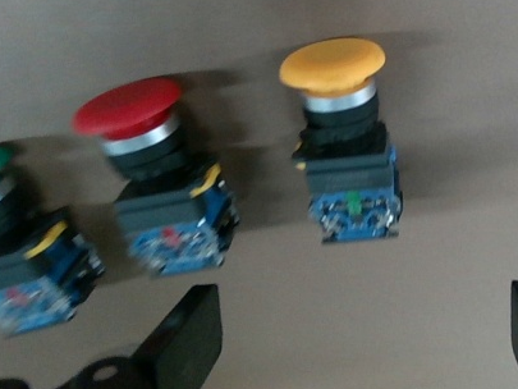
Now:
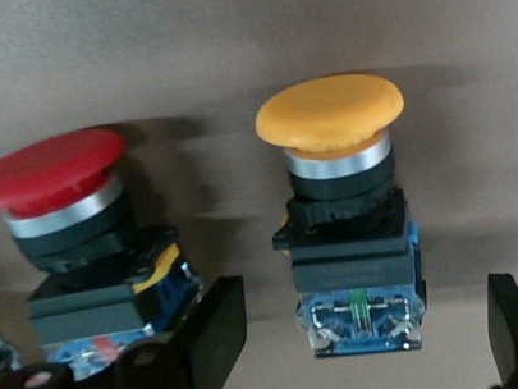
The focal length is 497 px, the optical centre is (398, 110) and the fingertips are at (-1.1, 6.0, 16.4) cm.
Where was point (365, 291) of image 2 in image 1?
[358, 192]
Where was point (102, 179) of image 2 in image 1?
[166, 115]
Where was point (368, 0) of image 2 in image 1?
out of view
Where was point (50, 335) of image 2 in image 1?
[132, 226]
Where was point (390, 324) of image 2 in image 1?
[376, 218]
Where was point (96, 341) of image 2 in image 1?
[164, 231]
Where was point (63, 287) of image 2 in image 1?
[140, 191]
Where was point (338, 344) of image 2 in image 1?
[338, 233]
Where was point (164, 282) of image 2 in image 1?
[210, 190]
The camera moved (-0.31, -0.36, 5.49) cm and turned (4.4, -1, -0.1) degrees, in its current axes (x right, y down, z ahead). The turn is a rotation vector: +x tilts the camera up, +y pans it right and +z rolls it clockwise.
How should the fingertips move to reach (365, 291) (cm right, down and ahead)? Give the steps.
Match in image 1: (358, 192)
Lens distortion: small
Corrected for the turn = (358, 192) rotated by (-4.4, 1, 0.1) degrees = (366, 232)
Disparity in y = 232 - 291 = -59 px
Pixels from centre = 232 - 110 = 122 px
Depth = (focal length * move down - pixels from centre * move ahead) / disparity = (497 * (-0.36) - 122 * 5.49) / (-59) = (-178.92 - 669.78) / (-59) = -848.7 / (-59) = 14.4 cm
Right of the camera = (x - centre x) * depth / focal length = (365 - 398) * 14.4 / 497 = -1.0 cm
Down from the camera = (y - centre y) * depth / focal length = (291 - 110) * 14.4 / 497 = 5.2 cm
From the fingertips = (right, down, depth) - fingertips = (-1.0, 5.2, 14.4) - (-1.1, 6.0, 16.4) = (0.1, -0.8, -2.0) cm
If I closed now, would that point be between the fingertips? yes
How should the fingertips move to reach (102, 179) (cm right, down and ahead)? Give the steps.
Match in image 1: (166, 115)
Lens distortion: small
Corrected for the turn = (166, 115) rotated by (-4.4, 1, 0.1) degrees = (176, 153)
Disparity in x = 176 - 102 = 74 px
Pixels from centre = 176 - 398 = -222 px
Depth = (focal length * move right - pixels from centre * move ahead) / disparity = (497 * (-0.31) - (-222) * 5.49) / 74 = (-154.07 - (-1218.78)) / 74 = 1064.71 / 74 = 14.4 cm
Right of the camera = (x - centre x) * depth / focal length = (102 - 398) * 14.4 / 497 = -8.6 cm
Down from the camera = (y - centre y) * depth / focal length = (179 - 110) * 14.4 / 497 = 2.0 cm
From the fingertips = (right, down, depth) - fingertips = (-8.6, 2.0, 14.4) - (-1.1, 6.0, 16.4) = (-7.5, -4.0, -2.0) cm
If I closed now, would that point be between the fingertips? no
